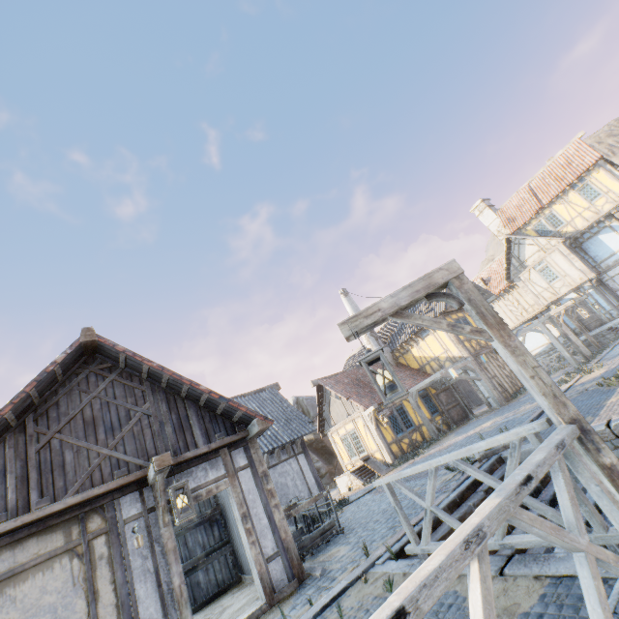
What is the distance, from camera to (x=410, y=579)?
1441 millimetres

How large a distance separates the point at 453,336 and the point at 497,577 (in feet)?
54.6

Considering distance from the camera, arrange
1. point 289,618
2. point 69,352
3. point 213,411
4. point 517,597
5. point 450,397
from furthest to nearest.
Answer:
1. point 450,397
2. point 213,411
3. point 69,352
4. point 289,618
5. point 517,597

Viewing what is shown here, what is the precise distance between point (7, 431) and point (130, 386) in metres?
1.95

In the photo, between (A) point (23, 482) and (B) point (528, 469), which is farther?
(A) point (23, 482)

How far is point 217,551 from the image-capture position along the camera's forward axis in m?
8.98

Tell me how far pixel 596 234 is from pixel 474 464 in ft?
74.0

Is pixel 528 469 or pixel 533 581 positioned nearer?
pixel 528 469

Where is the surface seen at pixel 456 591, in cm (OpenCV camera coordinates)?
(163, 312, 343)

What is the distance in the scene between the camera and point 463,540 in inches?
62.5

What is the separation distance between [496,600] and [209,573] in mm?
8645

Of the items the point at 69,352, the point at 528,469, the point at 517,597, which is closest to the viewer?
the point at 528,469

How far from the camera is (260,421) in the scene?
6.80 meters

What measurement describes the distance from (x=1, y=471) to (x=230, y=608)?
5533mm

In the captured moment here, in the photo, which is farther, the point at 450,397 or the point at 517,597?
the point at 450,397

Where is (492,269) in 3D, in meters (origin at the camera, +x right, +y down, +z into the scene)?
(17.17, -3.76, 29.00)

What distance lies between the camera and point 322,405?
18.9 meters

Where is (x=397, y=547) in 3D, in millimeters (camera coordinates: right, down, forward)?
(1519, 4137, 5371)

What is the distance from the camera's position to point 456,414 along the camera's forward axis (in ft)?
60.2

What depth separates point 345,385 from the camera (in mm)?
18188

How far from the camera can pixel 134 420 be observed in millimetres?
6324

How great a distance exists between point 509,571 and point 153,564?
5544 mm

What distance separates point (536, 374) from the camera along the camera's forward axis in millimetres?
2939
